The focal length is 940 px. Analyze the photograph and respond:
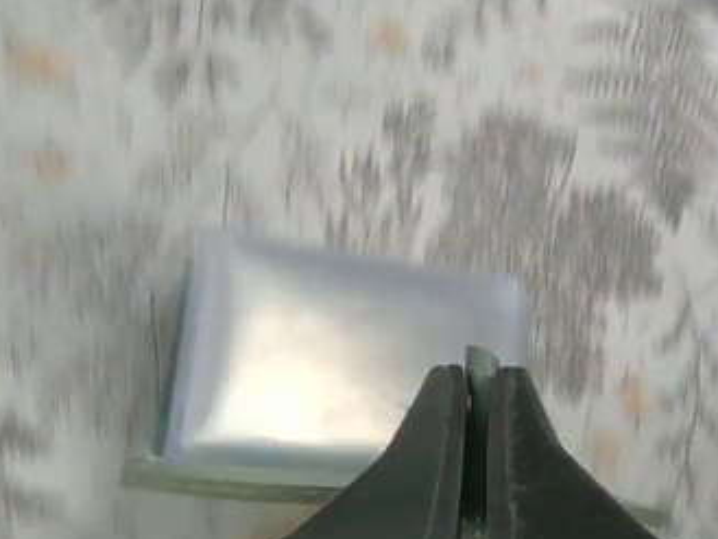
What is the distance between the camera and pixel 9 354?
292 mm

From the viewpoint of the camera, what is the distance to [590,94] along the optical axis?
1.413 feet

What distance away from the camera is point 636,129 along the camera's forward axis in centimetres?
42.9

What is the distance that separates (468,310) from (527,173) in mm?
137

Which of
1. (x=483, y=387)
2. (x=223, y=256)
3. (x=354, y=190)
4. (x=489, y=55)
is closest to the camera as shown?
(x=483, y=387)

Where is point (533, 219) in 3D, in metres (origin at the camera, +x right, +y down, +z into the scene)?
(0.073, -0.021, 0.382)

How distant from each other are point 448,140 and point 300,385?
0.173 metres

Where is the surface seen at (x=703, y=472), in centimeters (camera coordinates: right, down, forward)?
(13.3, 7.9, 34.7)

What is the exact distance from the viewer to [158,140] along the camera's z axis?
1.130ft

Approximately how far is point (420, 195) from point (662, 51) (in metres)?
0.183

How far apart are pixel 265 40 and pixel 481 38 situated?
0.102 meters

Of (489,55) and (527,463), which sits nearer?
(527,463)

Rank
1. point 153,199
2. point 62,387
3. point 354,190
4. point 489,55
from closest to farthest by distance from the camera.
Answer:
point 62,387
point 153,199
point 354,190
point 489,55

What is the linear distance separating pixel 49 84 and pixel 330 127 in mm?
100

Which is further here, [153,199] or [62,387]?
[153,199]

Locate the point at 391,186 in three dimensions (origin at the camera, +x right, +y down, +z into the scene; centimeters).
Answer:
(1.4, -3.2, 36.6)

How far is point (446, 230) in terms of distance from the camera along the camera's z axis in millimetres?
365

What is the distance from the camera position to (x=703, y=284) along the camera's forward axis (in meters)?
0.395

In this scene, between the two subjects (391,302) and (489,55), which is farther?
(489,55)

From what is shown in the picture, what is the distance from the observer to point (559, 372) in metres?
0.349

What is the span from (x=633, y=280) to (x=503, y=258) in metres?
0.061

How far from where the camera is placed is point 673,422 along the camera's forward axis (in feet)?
1.161

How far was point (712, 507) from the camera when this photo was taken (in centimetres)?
34.0
